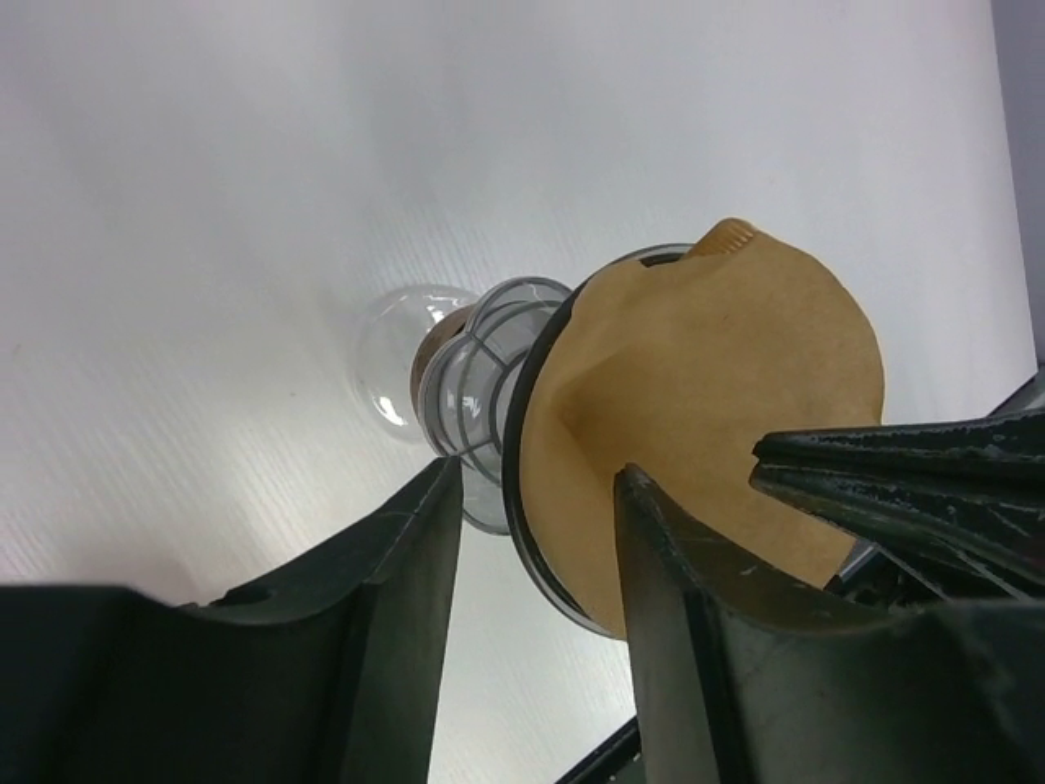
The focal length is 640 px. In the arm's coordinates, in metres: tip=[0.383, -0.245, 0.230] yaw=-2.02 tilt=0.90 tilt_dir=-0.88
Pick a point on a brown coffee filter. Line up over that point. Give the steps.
Brown coffee filter: pixel (680, 360)
Where the gripper would land: (534, 475)
Offset right in the picture ≈ 0.030 m
Offset up in the picture ≈ 0.027 m
Picture right, in the arm's axes = (cos(yaw), sin(yaw)) = (cos(-2.02), sin(-2.02)) = (-0.434, -0.901)
Picture up, in the arm's axes = (-sin(yaw), cos(yaw)) = (0.901, -0.434)
Move = offset right · picture right + offset up · picture up = 0.030 · (-0.434, -0.901) + 0.027 · (0.901, -0.434) = (0.011, -0.039) m
New position = tip + move = (0.383, -0.245) + (0.011, -0.039) = (0.394, -0.284) m
Length of the move = √(0.011² + (-0.039)²) = 0.041 m
Lined up to begin with (within 0.02 m)? 0.041 ≥ 0.02, so no
